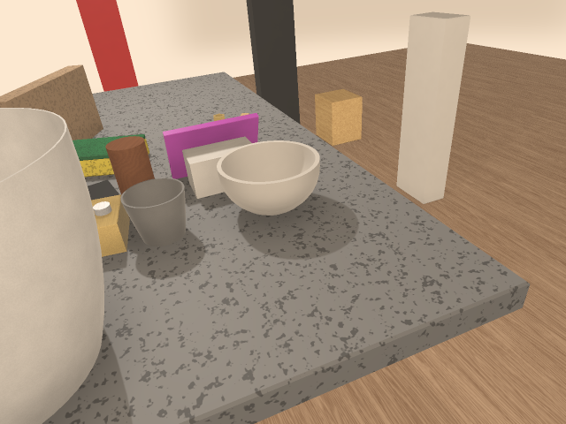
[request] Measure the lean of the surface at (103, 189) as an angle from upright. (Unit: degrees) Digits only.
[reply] 90
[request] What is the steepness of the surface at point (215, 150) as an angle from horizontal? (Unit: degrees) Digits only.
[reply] 0
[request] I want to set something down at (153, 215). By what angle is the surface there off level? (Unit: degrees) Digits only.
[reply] 81
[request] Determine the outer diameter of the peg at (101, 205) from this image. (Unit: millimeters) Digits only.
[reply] 16
